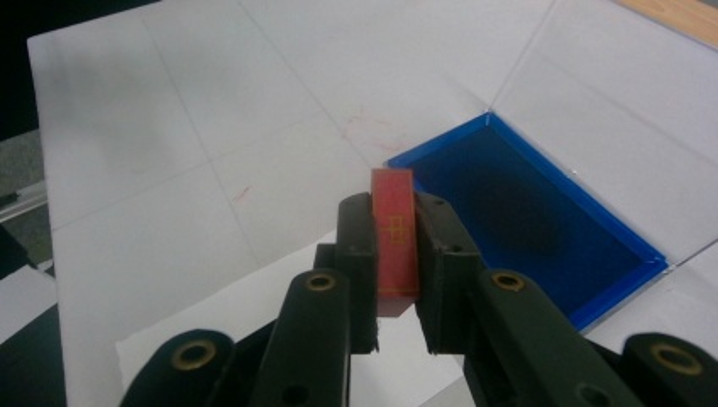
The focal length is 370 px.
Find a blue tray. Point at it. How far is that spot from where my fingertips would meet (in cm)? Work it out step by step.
Where the fingertips would meet: at (387, 224), depth ≈ 11.2 cm
Blue tray: at (547, 233), depth ≈ 19.5 cm
Forward = object depth - fingertip depth = 19.5 - 11.2 = 8.3 cm
Right of the fingertips ≈ 9.2 cm
Down from the fingertips ≈ 1.0 cm
Total distance = sqrt(forward^2 + right^2 + down^2) = sqrt(8.3^2 + 9.2^2 + 1.0^2) = 12.4 cm
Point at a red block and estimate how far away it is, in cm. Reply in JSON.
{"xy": [392, 182], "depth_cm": 10.3}
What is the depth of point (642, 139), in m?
0.247
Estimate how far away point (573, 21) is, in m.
0.330
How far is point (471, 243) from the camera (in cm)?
7.9
